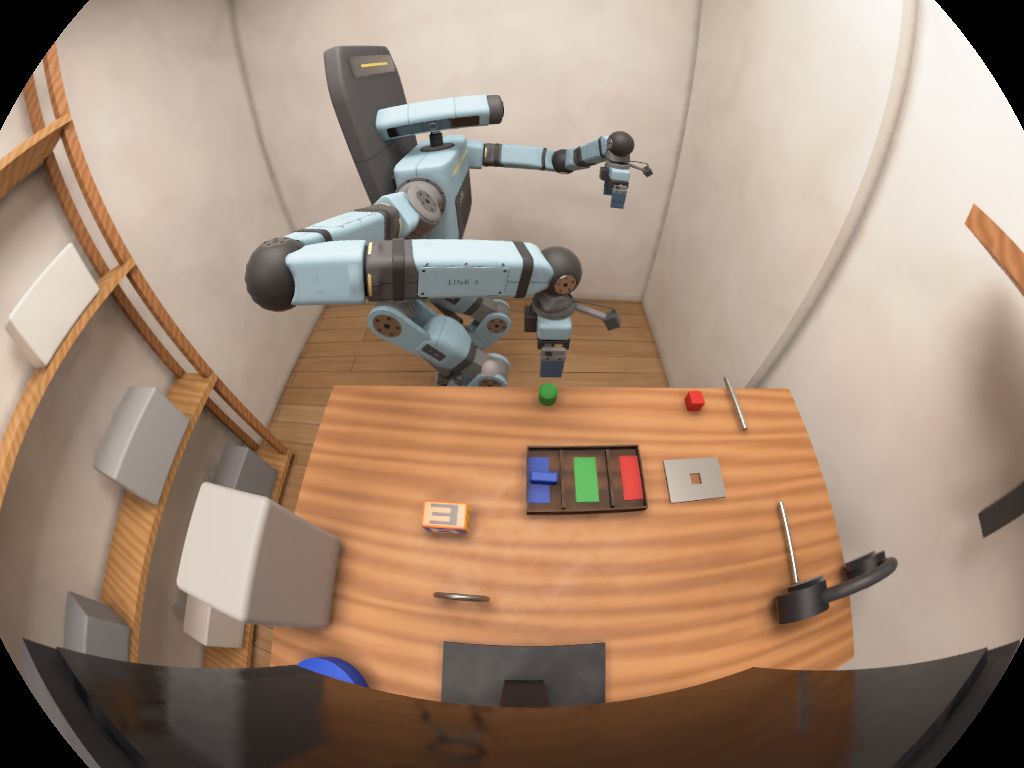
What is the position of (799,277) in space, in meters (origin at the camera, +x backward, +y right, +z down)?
(-0.774, 0.896, -0.332)

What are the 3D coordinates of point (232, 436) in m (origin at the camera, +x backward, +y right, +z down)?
(-1.427, -1.520, 0.286)

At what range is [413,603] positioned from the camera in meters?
0.485

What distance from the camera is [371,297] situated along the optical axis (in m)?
0.403

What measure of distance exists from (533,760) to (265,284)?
20.98 inches

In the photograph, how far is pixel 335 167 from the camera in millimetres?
1552

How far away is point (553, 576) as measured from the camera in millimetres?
515

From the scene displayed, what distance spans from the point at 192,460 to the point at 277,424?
66.0 centimetres

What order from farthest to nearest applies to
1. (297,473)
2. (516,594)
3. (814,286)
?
(297,473), (814,286), (516,594)

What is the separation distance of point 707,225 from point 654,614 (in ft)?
5.154

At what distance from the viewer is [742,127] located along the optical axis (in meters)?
0.866

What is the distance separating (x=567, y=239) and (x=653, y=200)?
59.2 cm

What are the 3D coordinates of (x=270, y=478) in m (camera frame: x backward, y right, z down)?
(-1.412, -1.232, 0.482)

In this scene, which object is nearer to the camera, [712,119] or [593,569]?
[593,569]

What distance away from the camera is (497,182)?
170.0cm

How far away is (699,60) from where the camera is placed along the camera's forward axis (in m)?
0.957

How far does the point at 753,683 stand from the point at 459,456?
60.4cm

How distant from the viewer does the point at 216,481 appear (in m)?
1.147

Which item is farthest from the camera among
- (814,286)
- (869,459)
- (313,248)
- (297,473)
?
(297,473)

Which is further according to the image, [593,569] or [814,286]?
[814,286]

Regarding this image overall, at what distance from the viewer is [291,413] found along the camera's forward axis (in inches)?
71.12

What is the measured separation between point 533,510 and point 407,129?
0.928 meters
